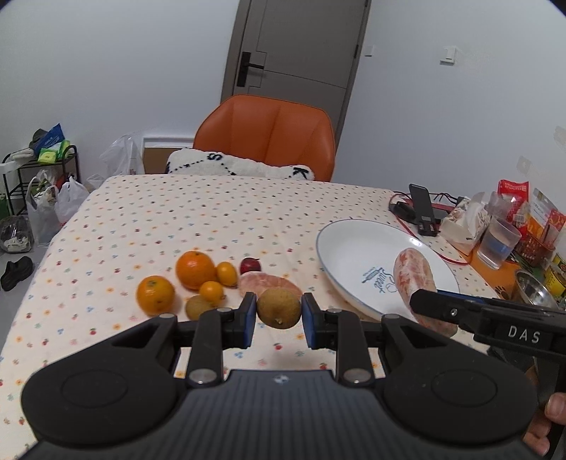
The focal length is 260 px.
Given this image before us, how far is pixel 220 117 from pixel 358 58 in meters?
1.34

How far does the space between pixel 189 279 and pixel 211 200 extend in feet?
0.73

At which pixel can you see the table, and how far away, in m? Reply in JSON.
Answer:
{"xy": [212, 212], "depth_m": 0.411}

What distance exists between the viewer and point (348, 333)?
0.285 ft

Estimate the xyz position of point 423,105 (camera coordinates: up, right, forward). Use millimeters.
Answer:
(655, 716, 1057)

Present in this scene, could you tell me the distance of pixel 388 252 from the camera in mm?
382

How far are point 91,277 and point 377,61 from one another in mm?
1813

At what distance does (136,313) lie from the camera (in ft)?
0.73

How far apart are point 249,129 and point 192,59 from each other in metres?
0.96

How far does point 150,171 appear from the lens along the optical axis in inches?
60.49

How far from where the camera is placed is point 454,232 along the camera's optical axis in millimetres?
470

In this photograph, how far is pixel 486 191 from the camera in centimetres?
79.3

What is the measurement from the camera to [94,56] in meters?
1.04

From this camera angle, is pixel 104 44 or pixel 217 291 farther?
pixel 104 44

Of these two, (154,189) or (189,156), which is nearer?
(154,189)

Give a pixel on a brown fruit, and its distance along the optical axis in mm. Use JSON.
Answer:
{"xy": [278, 307], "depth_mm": 145}

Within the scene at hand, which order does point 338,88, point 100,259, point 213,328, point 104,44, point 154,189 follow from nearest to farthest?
point 213,328
point 100,259
point 154,189
point 104,44
point 338,88

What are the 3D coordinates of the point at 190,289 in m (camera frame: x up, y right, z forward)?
(-0.056, -0.095, 0.262)

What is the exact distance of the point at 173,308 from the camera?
9.47 inches
